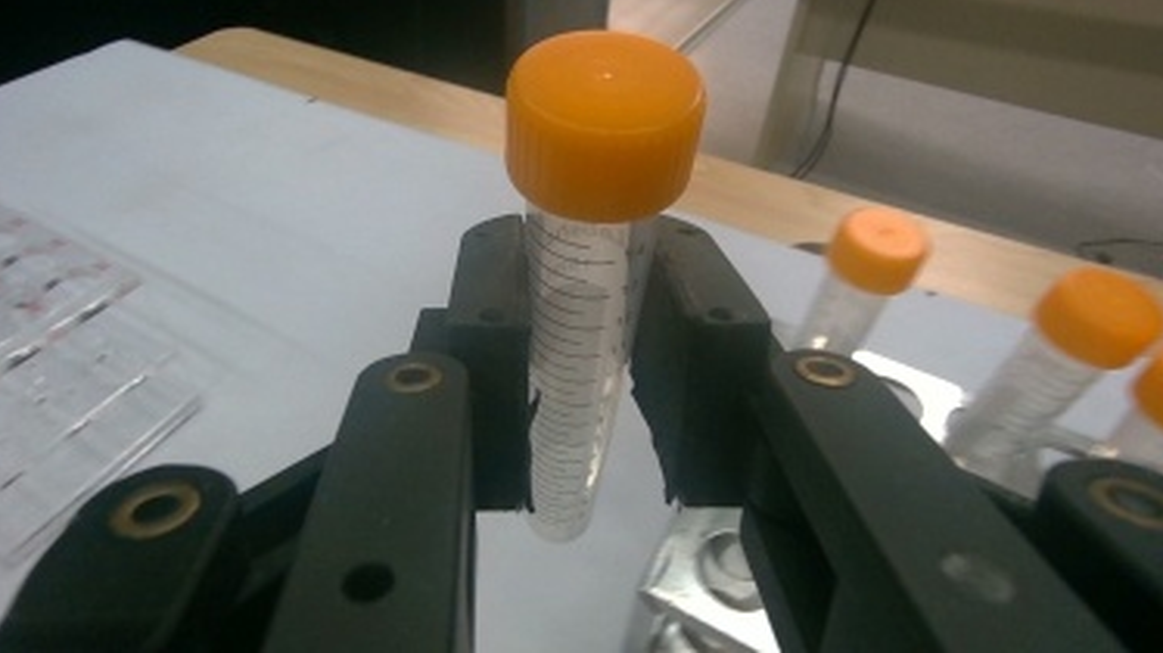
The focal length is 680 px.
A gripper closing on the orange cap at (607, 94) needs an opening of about 18 millimeters.
